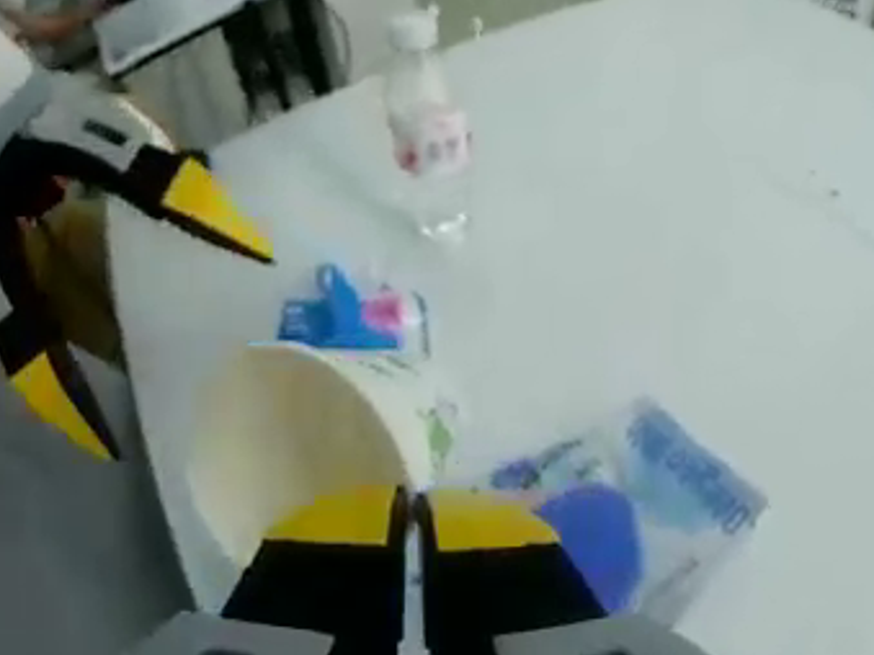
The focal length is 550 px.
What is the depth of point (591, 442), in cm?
28.4
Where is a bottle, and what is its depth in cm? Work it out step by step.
Pixel: (429, 127)
Opposite edges: (393, 135), (466, 118)
Span in the image = √((466 - 393)² + (135 - 118)²) = 75 px
Physical span ≈ 5.3 cm
Depth = focal length × physical span / span in the image = 550 × 5.3 / 75 = 38.9 cm
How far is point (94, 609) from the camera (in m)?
0.219
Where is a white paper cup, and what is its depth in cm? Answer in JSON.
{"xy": [302, 424], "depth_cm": 13.7}
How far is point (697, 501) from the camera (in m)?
0.233
